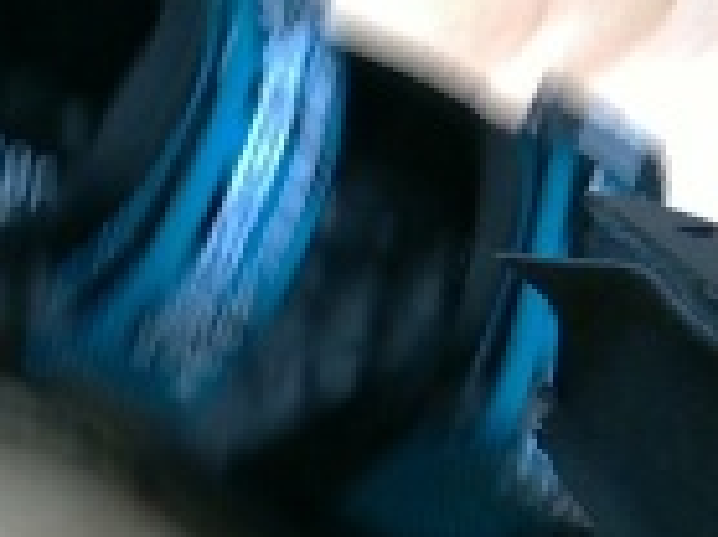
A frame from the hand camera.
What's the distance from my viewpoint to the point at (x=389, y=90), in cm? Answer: about 15.8 cm
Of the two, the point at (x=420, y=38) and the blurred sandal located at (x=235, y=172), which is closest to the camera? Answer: the blurred sandal located at (x=235, y=172)
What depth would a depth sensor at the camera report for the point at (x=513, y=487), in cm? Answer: about 14.8 cm
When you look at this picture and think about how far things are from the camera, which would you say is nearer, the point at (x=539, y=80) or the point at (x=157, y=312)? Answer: the point at (x=157, y=312)
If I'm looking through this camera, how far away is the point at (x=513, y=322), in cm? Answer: about 14.3 cm
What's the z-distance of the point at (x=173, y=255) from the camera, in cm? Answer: about 13.9 cm
